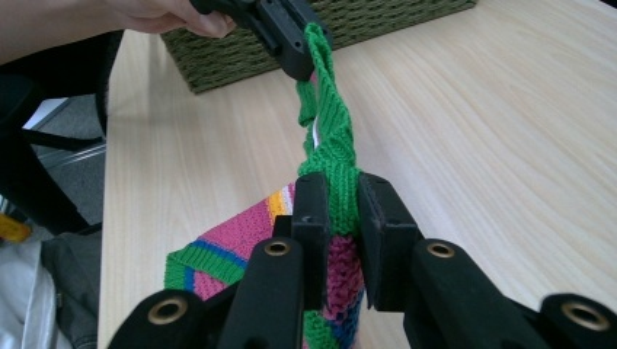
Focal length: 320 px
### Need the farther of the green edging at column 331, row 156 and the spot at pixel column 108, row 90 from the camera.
spot at pixel column 108, row 90

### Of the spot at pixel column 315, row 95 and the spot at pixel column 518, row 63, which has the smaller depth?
spot at pixel column 315, row 95

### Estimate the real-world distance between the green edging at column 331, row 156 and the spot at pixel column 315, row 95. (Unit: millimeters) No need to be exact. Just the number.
67

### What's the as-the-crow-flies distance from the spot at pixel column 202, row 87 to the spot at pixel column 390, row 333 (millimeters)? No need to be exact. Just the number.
320

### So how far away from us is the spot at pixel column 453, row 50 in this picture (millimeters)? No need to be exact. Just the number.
362

